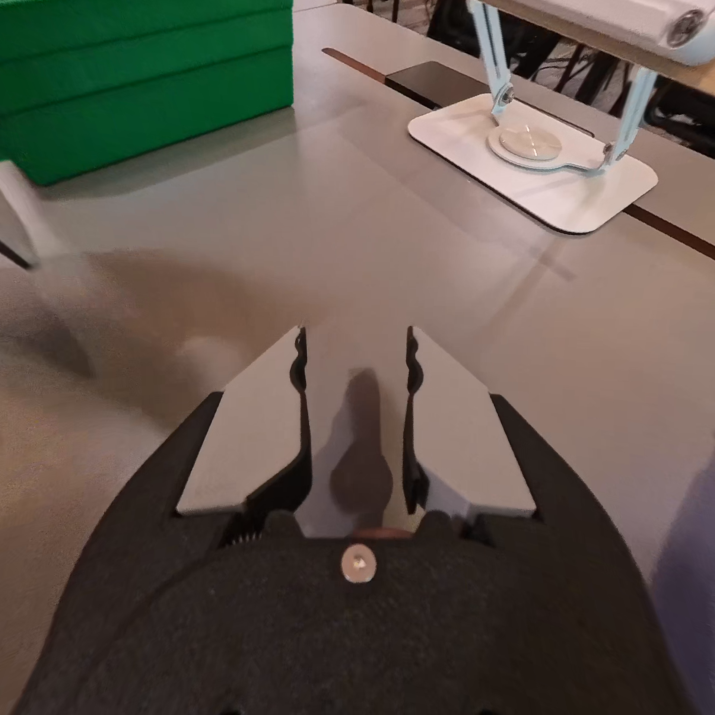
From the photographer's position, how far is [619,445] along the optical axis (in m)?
0.171

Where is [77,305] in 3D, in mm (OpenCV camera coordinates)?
(-187, -35, 200)

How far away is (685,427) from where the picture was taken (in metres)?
0.178

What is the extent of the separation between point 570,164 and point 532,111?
4.58 inches

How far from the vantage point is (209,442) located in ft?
0.249

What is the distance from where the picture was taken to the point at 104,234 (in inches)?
9.20

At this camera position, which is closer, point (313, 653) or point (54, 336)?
point (313, 653)

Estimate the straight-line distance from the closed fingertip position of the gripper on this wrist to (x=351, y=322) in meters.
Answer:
0.053

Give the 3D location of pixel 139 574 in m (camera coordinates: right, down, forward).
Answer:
(-0.038, 0.037, 0.052)

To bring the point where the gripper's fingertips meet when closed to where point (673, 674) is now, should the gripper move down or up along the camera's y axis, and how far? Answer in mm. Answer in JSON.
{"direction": "down", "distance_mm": 59}

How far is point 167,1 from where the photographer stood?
0.224 meters

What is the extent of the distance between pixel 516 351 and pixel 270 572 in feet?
0.643

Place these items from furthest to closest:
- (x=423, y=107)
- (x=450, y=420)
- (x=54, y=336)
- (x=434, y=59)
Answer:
(x=434, y=59), (x=423, y=107), (x=54, y=336), (x=450, y=420)

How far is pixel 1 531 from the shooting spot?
13.8 centimetres

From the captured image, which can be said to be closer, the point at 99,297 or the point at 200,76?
the point at 99,297

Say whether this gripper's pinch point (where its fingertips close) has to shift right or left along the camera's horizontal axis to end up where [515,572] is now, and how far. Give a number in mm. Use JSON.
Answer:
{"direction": "right", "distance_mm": 26}

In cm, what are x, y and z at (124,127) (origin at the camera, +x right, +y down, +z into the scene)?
(-20.3, -20.1, 26.2)

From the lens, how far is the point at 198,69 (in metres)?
0.266

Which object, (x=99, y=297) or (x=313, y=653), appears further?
(x=99, y=297)

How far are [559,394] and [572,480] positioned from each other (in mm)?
140

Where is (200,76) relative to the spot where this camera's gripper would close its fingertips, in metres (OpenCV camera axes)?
(-0.142, -0.239, 0.118)

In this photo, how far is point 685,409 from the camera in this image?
0.184 m

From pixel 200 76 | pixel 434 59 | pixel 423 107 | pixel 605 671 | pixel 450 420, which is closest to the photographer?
pixel 605 671

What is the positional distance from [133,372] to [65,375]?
38 mm

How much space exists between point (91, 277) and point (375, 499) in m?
0.243

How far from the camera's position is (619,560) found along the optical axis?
54 millimetres

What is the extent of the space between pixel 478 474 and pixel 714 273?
0.330 meters
